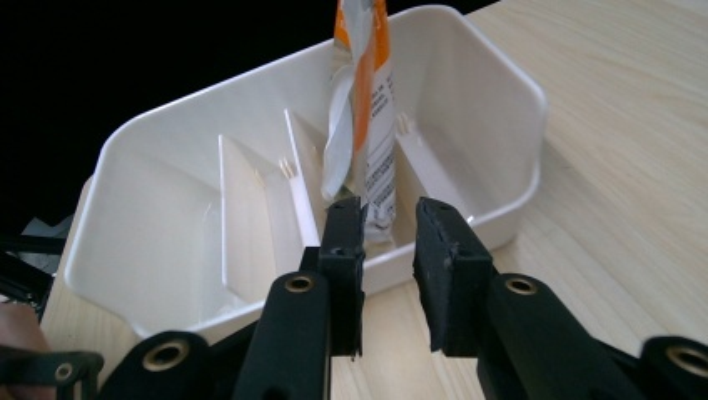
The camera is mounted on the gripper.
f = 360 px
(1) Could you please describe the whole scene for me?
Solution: A white plastic container with dividers sits on a pale wood-grain surface, with an orange and white packet standing in one of its sections. The black jaws of a gripper reach in from the bottom of the view, and the background at the upper left is very dark.
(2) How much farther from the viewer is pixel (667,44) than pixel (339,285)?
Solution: ~21.0 cm.
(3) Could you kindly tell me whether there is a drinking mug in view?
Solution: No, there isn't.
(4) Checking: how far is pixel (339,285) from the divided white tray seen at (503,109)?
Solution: ~16.4 cm.
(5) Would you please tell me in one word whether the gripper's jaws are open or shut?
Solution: Open
